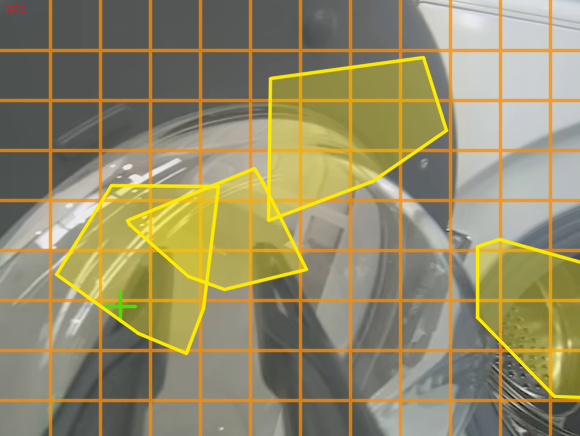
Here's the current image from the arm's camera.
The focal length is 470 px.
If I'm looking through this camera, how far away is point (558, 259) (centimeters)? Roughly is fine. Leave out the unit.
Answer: 39
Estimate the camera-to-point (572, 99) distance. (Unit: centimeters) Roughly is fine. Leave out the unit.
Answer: 36
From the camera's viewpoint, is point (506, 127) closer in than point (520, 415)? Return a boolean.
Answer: True
